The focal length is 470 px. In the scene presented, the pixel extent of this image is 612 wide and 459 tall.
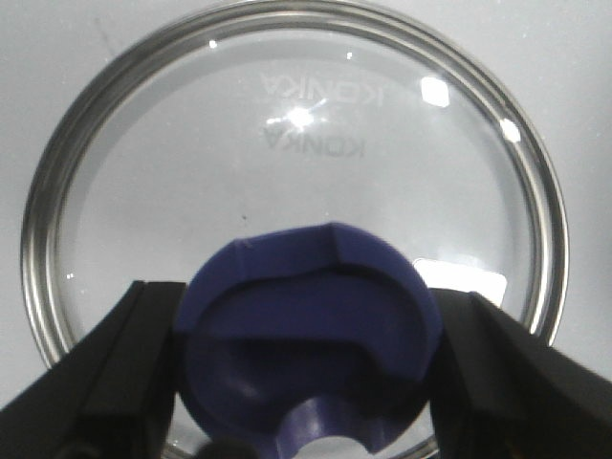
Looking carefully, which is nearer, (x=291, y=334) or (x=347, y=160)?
(x=291, y=334)

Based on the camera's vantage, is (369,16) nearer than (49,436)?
No

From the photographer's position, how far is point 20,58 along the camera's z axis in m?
0.15

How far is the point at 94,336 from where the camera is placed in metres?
0.09

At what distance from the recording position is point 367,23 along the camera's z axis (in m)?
0.15

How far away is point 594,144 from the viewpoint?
161 mm

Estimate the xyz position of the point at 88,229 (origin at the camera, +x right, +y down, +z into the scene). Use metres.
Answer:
(-0.073, 0.007, 0.158)

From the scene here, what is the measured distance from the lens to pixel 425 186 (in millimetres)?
160

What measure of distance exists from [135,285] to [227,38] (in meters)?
0.09

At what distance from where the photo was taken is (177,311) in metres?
0.10

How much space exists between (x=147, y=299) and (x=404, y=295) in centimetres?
5.4

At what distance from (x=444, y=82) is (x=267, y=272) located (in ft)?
0.31

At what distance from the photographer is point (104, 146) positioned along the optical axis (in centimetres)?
15.3

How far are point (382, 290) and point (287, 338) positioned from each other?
23 mm

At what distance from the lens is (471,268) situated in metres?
0.17

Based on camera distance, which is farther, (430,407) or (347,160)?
(347,160)

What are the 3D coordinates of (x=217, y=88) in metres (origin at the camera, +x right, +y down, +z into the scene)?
(-0.029, -0.039, 0.152)

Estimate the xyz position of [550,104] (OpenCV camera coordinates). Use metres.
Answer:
(0.081, -0.035, 0.158)

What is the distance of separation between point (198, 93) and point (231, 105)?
0.037ft

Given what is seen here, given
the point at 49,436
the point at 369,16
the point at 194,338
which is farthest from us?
the point at 369,16

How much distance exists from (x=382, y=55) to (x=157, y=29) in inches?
2.80

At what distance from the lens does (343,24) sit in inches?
5.87

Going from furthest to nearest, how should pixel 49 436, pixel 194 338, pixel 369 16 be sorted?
pixel 369 16 → pixel 194 338 → pixel 49 436
